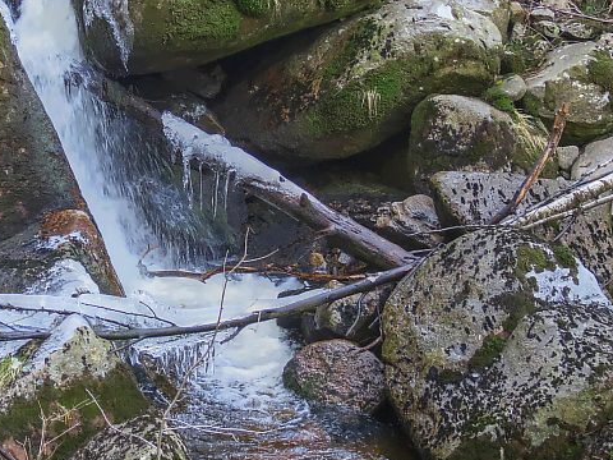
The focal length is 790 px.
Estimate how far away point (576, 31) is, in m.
7.367
